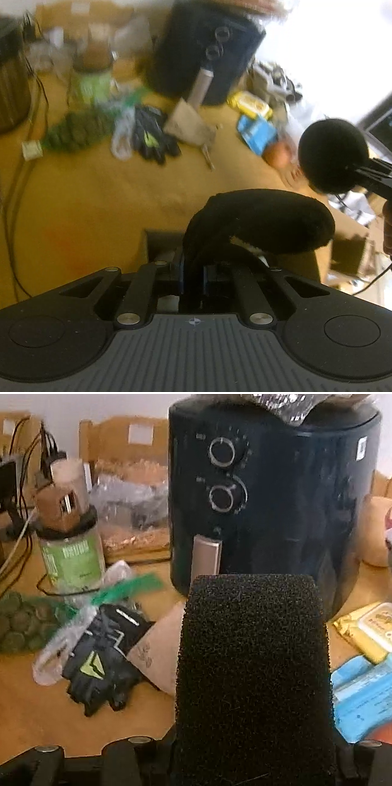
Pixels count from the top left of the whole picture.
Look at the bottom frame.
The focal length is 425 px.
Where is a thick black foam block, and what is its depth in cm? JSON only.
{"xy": [255, 700], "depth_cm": 9.5}
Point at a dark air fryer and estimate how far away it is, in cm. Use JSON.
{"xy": [272, 502], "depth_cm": 44.3}
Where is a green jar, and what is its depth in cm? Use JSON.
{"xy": [71, 558], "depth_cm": 56.5}
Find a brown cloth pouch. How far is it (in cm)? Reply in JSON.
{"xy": [159, 651], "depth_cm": 47.9}
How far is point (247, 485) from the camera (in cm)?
43.9
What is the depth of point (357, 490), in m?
0.472
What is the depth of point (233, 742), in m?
0.093
